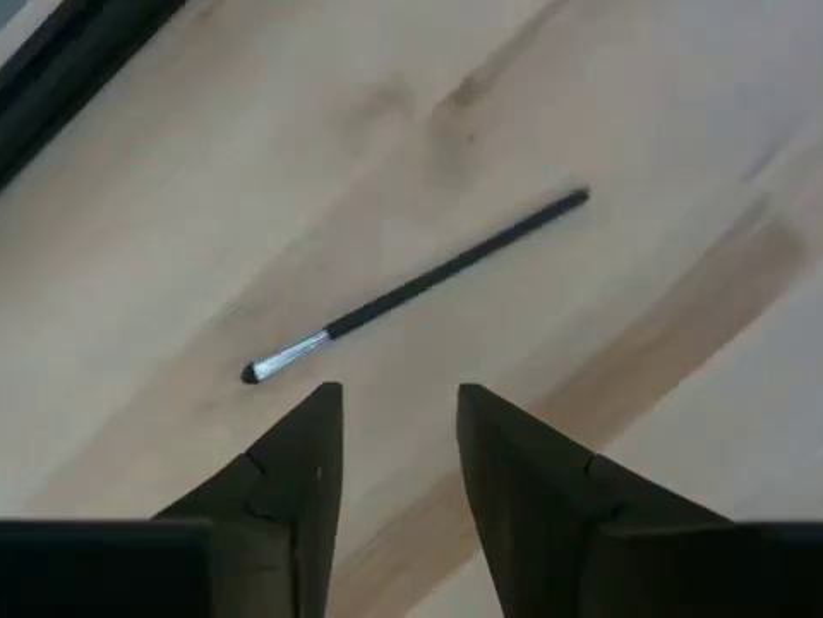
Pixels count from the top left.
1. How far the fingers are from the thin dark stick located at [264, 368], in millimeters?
105 mm from the fingertips.
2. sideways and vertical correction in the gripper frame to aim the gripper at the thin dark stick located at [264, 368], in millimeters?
You'd move 43 mm to the left and 34 mm down.
